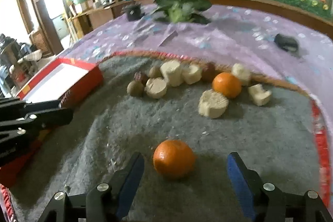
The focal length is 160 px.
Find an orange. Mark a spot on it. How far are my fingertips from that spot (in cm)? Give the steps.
Where the fingertips would meet: pixel (184, 159), depth ≈ 12.9 cm
Orange: pixel (174, 159), depth ≈ 11.7 cm
Ahead = object depth - fingertip depth = 11.7 - 12.9 = -1.2 cm
Right of the fingertips ≈ -0.8 cm
Down from the fingertips ≈ -0.3 cm
Total distance = sqrt(ahead^2 + right^2 + down^2) = sqrt((-1.2)^2 + (-0.8)^2 + (-0.3)^2) = 1.5 cm
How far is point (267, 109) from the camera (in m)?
0.170
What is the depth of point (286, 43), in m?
0.262
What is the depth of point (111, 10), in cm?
117.7
